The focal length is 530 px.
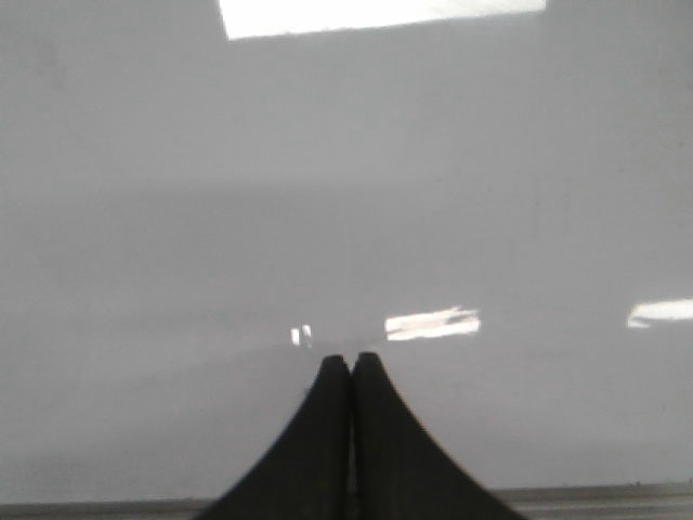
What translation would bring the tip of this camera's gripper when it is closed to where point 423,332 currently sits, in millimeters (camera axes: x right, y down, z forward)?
(20, -8, 35)

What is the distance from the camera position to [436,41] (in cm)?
15.1

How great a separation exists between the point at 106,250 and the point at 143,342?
0.092 feet

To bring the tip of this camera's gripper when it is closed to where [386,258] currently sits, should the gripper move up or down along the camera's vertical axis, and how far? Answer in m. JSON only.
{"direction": "up", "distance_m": 0.029}

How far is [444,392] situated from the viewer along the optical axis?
152mm

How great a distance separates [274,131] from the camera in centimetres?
15.1

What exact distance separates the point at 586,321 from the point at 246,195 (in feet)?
0.340

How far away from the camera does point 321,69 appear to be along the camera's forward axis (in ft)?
0.496

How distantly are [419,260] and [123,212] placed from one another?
8.5cm

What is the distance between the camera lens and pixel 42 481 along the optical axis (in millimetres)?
149

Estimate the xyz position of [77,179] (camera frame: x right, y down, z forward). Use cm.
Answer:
(-7.7, -2.0, 15.0)

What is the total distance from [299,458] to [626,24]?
5.78 inches

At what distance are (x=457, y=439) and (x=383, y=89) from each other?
0.102 meters

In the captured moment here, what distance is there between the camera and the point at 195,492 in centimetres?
14.9

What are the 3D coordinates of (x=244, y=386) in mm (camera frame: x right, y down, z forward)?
(-30, 39, 152)

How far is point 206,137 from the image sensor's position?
0.151 metres

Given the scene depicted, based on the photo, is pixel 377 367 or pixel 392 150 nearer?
pixel 377 367

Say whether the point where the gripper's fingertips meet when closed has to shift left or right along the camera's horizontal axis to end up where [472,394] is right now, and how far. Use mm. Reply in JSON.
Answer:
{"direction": "right", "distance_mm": 34}

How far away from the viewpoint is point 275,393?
15.2cm

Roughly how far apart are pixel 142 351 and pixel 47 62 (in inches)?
3.37

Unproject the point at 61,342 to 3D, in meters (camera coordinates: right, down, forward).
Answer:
(-0.082, 0.027, 0.151)

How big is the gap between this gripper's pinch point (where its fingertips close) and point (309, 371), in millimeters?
37

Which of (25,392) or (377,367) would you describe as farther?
(25,392)

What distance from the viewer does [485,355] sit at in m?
0.153
